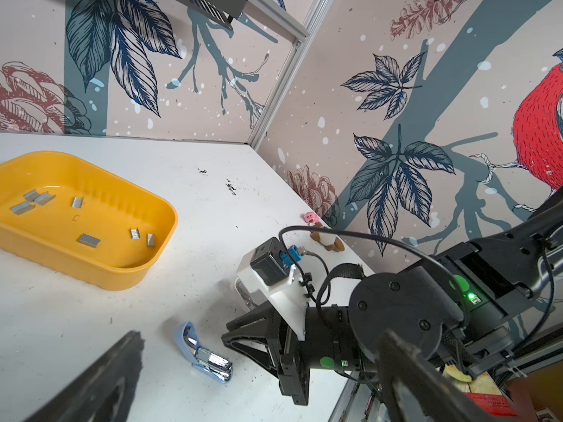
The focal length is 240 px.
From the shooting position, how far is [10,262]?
0.913 feet

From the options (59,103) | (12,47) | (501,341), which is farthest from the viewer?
(59,103)

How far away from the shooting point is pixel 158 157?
1.961 feet

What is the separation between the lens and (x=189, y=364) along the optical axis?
0.319 m

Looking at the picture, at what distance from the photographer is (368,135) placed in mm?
761

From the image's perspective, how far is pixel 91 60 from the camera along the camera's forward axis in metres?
0.467

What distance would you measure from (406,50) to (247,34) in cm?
44.6

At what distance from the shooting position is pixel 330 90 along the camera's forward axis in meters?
0.805

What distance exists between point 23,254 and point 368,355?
1.370 ft

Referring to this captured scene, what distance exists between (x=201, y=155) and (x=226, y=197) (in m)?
0.181

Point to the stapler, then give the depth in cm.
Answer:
(205,356), 32.4 cm

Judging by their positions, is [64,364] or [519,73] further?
[519,73]

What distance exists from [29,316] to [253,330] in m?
0.268

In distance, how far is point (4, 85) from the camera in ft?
1.282

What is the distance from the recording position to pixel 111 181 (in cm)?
39.0

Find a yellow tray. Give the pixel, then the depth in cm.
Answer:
(138,275), 31.8 cm

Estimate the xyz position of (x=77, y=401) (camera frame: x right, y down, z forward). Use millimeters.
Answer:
(-54, 47, 58)

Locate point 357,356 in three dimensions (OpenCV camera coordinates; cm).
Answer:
(6.9, 12.7, 23.3)

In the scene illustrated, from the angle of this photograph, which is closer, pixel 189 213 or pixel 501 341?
pixel 501 341
